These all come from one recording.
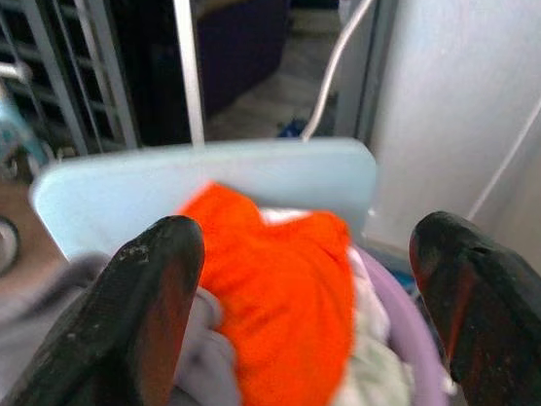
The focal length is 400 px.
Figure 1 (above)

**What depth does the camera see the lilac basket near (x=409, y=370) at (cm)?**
It's roughly 28.8 cm from the lens.

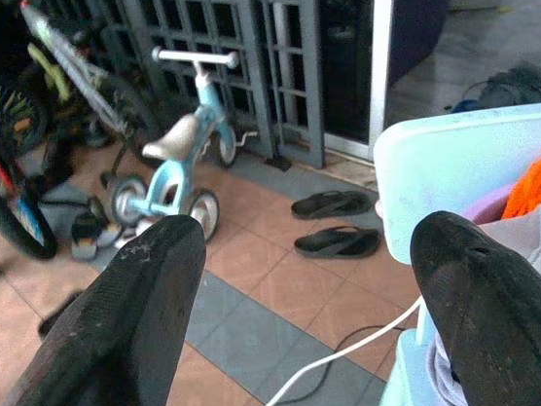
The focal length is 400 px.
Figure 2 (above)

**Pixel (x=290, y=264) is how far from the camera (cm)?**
That's 105.5 cm.

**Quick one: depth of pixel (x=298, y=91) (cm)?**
Close to 118.6 cm.

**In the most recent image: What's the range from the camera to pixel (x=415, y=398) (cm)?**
It's roughly 48.3 cm from the lens.

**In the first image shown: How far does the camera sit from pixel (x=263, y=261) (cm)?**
That's 32.3 cm.

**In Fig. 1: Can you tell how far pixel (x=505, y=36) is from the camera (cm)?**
About 64.6 cm from the camera.

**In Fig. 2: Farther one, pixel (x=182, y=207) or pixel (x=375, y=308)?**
My answer is pixel (x=182, y=207).

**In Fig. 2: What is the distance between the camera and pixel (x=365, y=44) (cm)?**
The depth is 112.3 cm.

